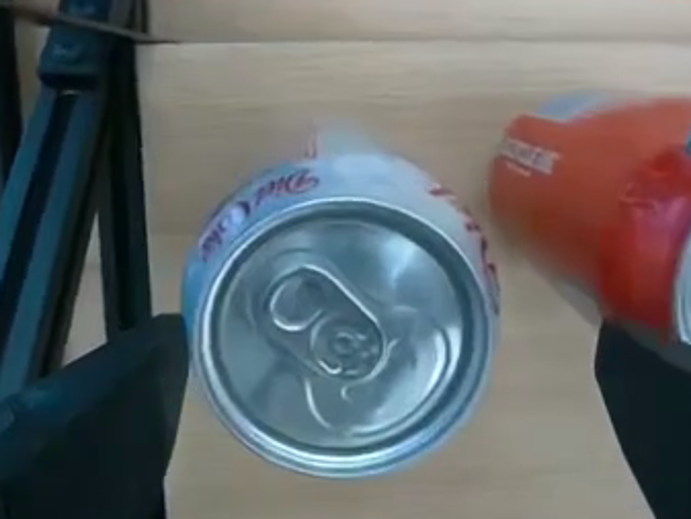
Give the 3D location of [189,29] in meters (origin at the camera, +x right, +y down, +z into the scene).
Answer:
(-0.063, -0.093, 0.263)

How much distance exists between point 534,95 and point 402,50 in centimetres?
4.9

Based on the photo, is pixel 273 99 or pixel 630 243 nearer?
pixel 630 243

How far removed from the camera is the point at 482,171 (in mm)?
237

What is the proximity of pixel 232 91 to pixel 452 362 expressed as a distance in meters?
0.141

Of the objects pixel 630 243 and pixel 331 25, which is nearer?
pixel 630 243

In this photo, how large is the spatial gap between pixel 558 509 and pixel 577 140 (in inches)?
6.81

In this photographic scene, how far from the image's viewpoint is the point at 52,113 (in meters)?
0.200

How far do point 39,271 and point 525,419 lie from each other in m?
0.187

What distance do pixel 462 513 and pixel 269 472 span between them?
0.266 ft

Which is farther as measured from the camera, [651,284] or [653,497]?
[651,284]

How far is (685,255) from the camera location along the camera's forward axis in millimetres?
120

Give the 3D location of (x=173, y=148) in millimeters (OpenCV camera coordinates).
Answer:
(-61, -39, 231)

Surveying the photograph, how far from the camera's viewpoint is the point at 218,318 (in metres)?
0.121

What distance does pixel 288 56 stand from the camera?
8.84 inches

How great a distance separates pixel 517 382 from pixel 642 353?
0.564 ft

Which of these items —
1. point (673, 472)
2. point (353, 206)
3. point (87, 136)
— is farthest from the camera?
point (87, 136)

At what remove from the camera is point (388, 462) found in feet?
0.417

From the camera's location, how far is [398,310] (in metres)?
0.121

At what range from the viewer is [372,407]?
4.91 inches

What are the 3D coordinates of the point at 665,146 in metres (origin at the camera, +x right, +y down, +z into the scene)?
(0.065, -0.023, 0.135)

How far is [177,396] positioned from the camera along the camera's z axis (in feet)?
0.331

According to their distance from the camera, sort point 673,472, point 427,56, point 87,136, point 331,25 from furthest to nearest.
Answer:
point 331,25 → point 427,56 → point 87,136 → point 673,472
